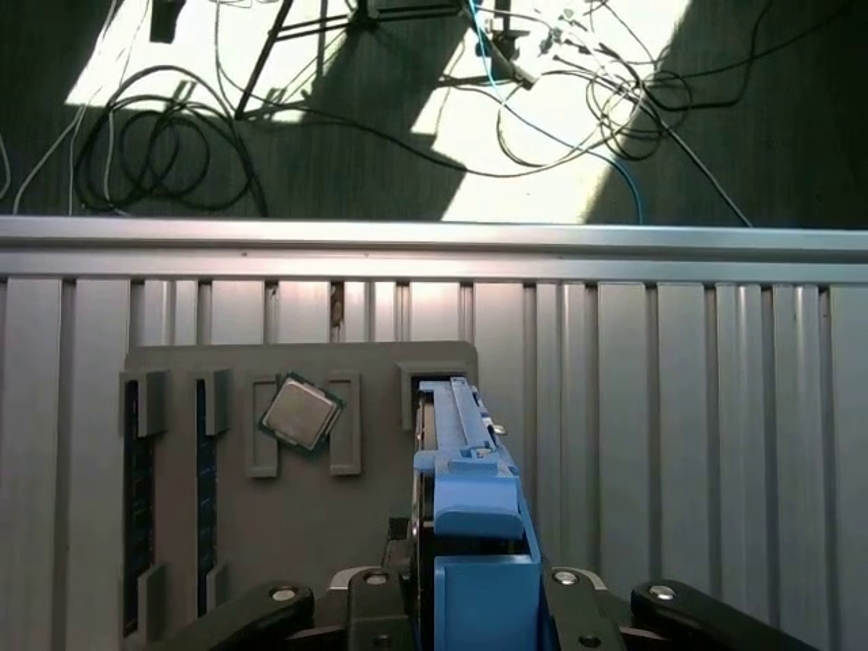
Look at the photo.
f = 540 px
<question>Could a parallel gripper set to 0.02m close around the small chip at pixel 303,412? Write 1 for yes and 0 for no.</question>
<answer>0</answer>
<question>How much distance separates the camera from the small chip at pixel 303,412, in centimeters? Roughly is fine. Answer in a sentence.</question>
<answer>The small chip at pixel 303,412 appears at a camera distance of 31cm.</answer>
